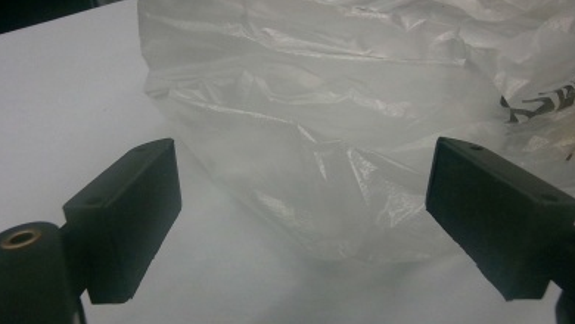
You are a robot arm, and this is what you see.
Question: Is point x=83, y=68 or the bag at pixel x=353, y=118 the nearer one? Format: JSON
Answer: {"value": "bag at pixel x=353, y=118"}

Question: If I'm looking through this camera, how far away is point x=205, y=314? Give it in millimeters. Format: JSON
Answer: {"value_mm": 127}

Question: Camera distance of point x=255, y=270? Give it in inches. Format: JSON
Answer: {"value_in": 5.5}

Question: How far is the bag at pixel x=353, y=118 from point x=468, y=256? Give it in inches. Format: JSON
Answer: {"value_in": 3.1}

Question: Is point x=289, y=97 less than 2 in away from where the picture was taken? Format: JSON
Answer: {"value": false}

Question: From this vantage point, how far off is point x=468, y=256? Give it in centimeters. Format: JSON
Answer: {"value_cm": 14.0}

